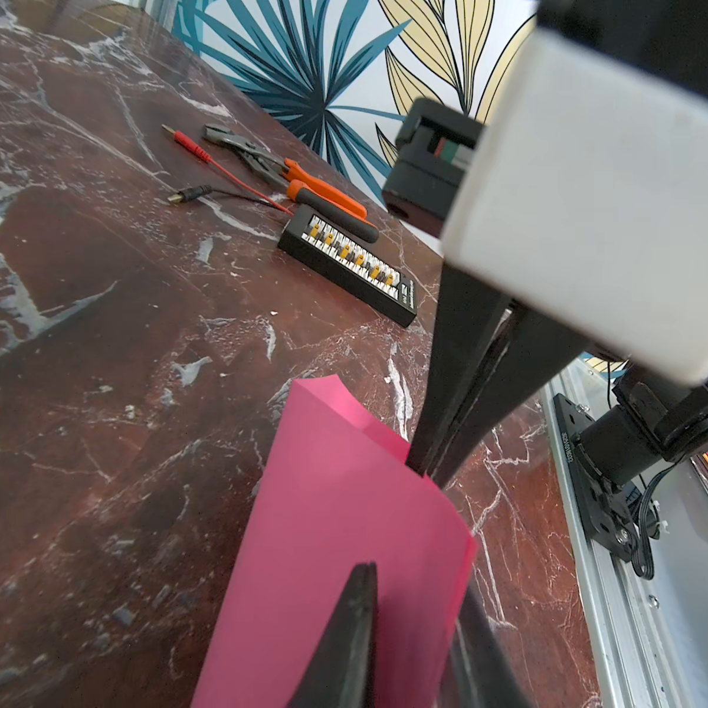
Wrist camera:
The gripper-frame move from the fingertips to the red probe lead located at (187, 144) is 20.2 cm left, 8.3 cm up and 35.0 cm forward.
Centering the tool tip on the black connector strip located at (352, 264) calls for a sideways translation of 5.0 cm left.
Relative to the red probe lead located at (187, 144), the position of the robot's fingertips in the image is lower.
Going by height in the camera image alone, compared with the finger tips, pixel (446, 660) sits lower.
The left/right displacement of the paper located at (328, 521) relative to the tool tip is 2.3 cm left.
